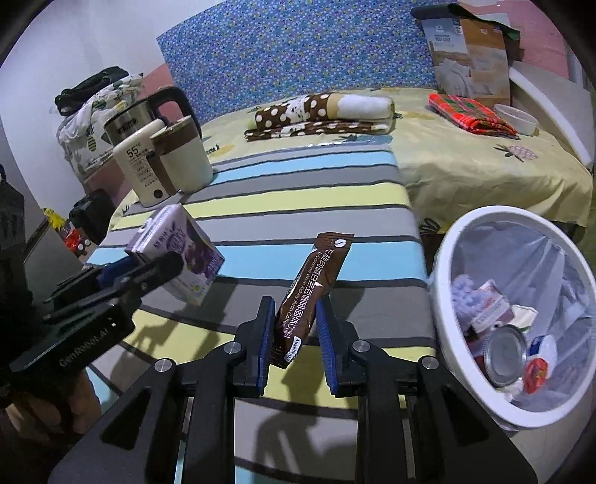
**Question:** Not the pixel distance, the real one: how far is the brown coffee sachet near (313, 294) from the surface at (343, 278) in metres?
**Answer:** Around 0.07 m.

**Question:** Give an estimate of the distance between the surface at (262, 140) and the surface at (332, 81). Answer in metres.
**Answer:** Around 0.77 m.

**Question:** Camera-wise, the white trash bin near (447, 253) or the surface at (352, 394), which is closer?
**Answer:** The surface at (352, 394).

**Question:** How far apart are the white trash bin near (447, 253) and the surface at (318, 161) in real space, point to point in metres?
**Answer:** Around 0.26 m.

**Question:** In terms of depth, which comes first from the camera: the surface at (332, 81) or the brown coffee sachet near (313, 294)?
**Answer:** The brown coffee sachet near (313, 294).

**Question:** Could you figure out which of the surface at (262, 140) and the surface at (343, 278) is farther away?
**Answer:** The surface at (262, 140).

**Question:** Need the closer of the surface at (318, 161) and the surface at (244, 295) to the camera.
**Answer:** The surface at (244, 295).

